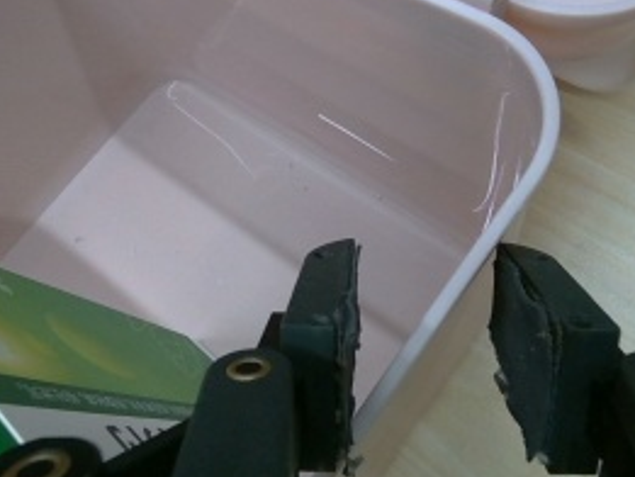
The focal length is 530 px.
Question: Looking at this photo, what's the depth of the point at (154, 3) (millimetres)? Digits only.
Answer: 239

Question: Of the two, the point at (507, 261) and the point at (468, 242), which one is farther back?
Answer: point at (468, 242)

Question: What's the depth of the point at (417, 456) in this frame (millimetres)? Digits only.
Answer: 194

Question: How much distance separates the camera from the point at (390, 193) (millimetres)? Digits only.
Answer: 229

